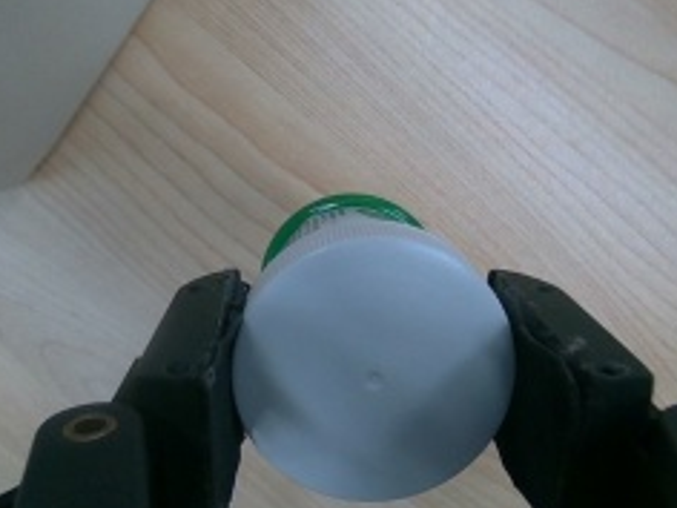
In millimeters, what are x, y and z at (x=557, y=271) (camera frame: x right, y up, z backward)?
(77, -6, -223)

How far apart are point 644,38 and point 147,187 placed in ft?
0.57

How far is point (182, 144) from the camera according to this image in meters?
0.22

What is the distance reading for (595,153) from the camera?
0.21 meters

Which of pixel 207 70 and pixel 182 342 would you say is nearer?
pixel 182 342

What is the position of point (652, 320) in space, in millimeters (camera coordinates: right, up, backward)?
(112, -24, -225)

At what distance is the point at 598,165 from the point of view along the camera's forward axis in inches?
8.51

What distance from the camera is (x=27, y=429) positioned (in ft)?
0.78

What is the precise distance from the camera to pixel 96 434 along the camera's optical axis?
6.3 cm

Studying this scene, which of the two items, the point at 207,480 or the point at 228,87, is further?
the point at 228,87

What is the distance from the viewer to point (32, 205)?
22.1 cm

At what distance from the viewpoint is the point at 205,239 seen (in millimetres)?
223

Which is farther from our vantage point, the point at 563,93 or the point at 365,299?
the point at 563,93

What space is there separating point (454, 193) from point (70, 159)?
0.444 ft

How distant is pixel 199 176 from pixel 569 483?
0.17 meters

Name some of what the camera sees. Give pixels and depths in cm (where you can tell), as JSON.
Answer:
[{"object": "pale grey cap", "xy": [368, 374], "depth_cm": 7.8}, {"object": "green bottle", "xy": [339, 216]}]

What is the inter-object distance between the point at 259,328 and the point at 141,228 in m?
0.16

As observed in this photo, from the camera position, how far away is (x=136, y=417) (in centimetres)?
6.5
